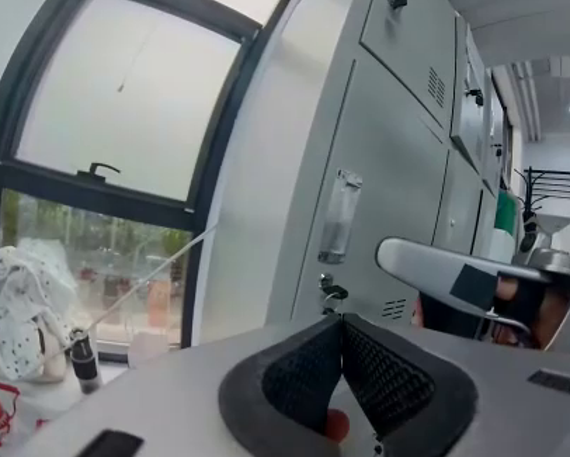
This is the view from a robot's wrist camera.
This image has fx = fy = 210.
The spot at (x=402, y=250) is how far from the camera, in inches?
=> 4.9 inches
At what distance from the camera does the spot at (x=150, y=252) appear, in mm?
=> 815 millimetres
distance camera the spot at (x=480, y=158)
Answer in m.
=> 0.434 metres
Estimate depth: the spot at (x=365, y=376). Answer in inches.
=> 3.2 inches
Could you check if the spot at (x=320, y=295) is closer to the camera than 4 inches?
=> No
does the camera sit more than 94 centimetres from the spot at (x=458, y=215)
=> No
